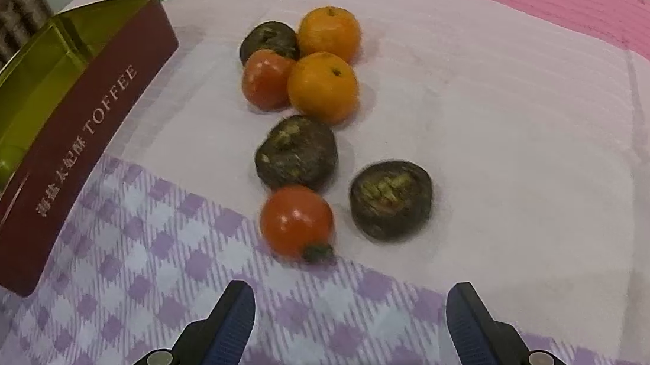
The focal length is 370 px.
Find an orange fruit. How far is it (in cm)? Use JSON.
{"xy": [322, 84], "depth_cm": 17.4}
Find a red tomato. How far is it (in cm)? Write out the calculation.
Location: (296, 222)
Endpoints: (259, 222), (333, 225)
Span in pixels = √((333 - 259)² + (225 - 222)²) = 74 px
Actual span ≈ 3.0 cm
Distance from the camera = focal length · actual span / span in pixels = 370 · 3.0 / 74 = 15.0 cm
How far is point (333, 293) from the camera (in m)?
0.15
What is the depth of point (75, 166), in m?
0.18
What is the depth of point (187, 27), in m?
0.27
